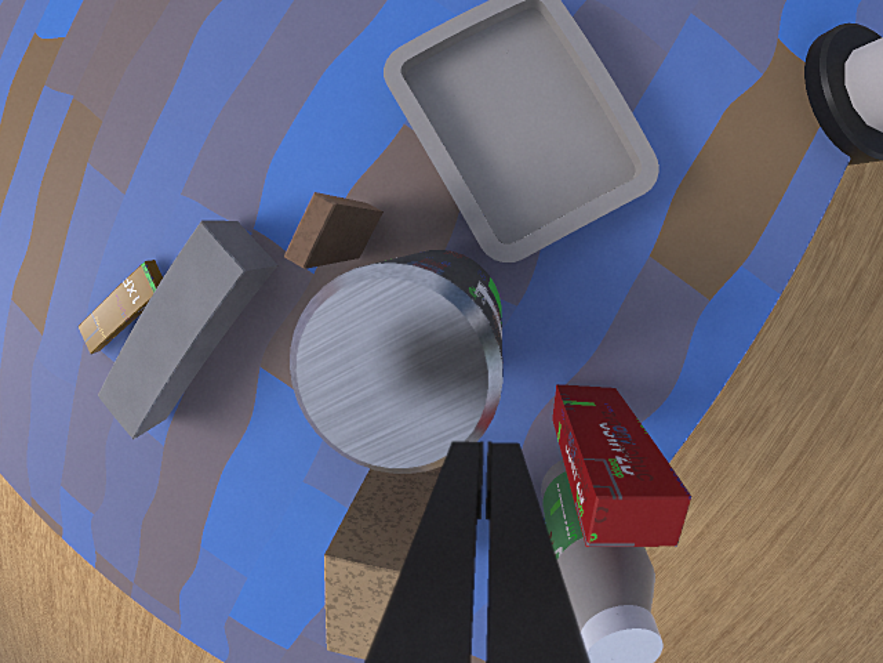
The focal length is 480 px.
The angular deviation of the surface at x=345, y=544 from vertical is 0 deg.
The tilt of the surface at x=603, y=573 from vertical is 20 deg.
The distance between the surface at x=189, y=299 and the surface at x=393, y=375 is 6 inches.
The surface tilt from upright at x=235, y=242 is 0 deg.
